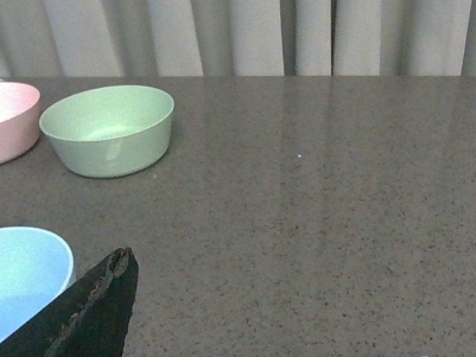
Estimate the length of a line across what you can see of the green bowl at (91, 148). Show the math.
Actual span ≈ 10.8 cm
Edge pixels: (43, 131), (170, 131)
Span in pixels = 170 - 43 = 127 px
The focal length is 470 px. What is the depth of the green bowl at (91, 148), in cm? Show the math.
Distance = focal length × actual span / span in pixels = 470 × 10.8 / 127 = 40.0 cm
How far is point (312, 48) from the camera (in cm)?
61.7
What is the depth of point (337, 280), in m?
0.306
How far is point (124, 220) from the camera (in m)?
0.362
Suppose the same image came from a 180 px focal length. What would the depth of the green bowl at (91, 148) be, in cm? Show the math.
Distance = focal length × actual span / span in pixels = 180 × 10.8 / 127 = 15.3 cm
